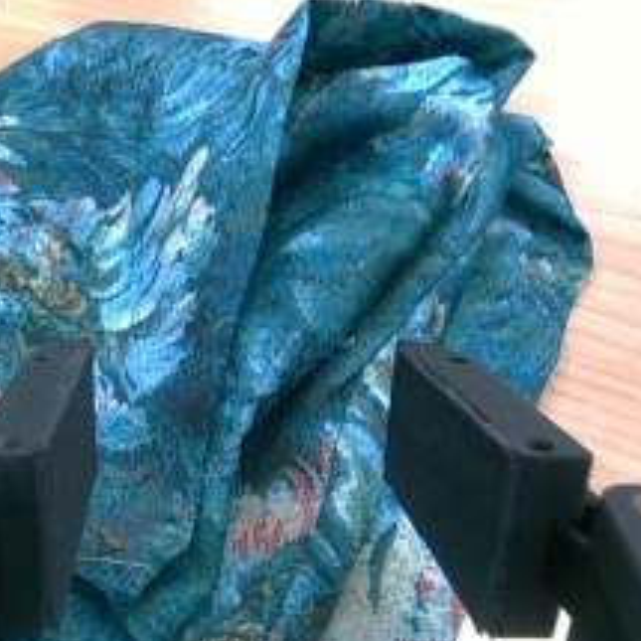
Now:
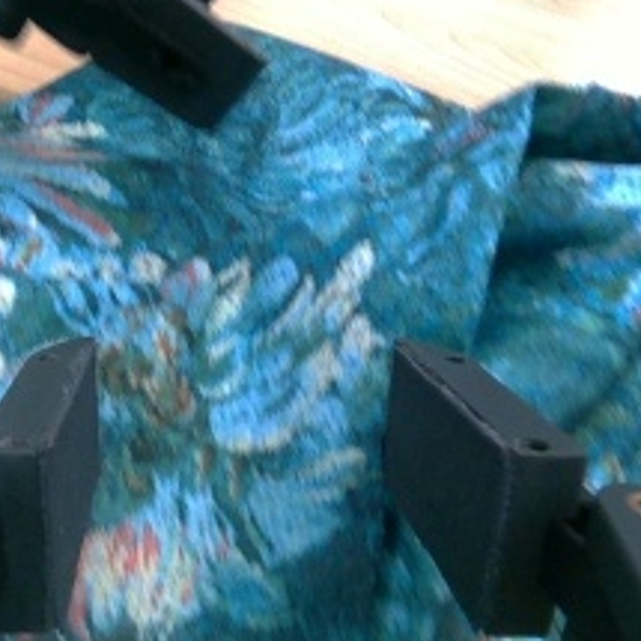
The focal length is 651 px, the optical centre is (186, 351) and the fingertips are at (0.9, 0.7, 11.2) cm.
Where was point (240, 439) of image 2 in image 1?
[122, 321]
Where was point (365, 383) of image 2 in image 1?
[200, 243]
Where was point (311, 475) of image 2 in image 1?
[165, 326]
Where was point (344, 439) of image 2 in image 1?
[183, 289]
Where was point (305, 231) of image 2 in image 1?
[165, 155]
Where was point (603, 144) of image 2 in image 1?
[398, 49]
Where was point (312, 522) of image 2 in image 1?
[165, 360]
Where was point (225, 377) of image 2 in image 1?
[113, 281]
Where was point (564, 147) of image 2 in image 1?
[370, 58]
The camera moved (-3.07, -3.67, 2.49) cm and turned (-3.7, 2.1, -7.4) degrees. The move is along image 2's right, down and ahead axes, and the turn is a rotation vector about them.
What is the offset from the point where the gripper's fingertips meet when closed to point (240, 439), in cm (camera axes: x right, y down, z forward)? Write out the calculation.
In image 1: (122, 321)
Lens distortion: small
With the camera's turn undone = (122, 321) rotated by (3.7, -2.1, 7.4) degrees = (105, 269)
Shift in y = 269 - 439 = -170 px
Pixels from centre = 269 - 351 = -82 px
Depth = (focal length · move down - pixels from centre · move ahead) / shift = (651 · (-3.67) - (-82) · 2.49) / (-170) = (-2389.17 - (-204.18)) / (-170) = -2184.99 / (-170) = 12.9 cm
Right of the camera = (x - centre x) · depth / focal length = (240 - 186) · 12.9 / 651 = 1.1 cm
Down from the camera = (y - centre y) · depth / focal length = (439 - 351) · 12.9 / 651 = 1.7 cm
Offset = (right, down, depth) - fingertips = (1.1, 1.7, 12.9) - (0.9, 0.7, 11.2) = (0.2, 1.0, 1.7) cm
Would closing now pinch that exact spot? maybe
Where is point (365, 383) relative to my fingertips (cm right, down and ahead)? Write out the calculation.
In image 1: (200, 243)
Lens distortion: small
With the camera's turn undone = (200, 243) rotated by (3.7, -2.1, 7.4) degrees = (193, 201)
Shift in y = 201 - 383 = -182 px
Pixels from centre = 201 - 351 = -150 px
Depth = (focal length · move down - pixels from centre · move ahead) / shift = (651 · (-3.67) - (-150) · 2.49) / (-182) = (-2389.17 - (-373.5)) / (-182) = -2015.67 / (-182) = 11.1 cm
Right of the camera = (x - centre x) · depth / focal length = (365 - 186) · 11.1 / 651 = 3.1 cm
Down from the camera = (y - centre y) · depth / focal length = (383 - 351) · 11.1 / 651 = 0.5 cm
Offset = (right, down, depth) - fingertips = (3.1, 0.5, 11.1) - (0.9, 0.7, 11.2) = (2.2, -0.2, -0.1) cm
Would closing now pinch that exact spot? maybe
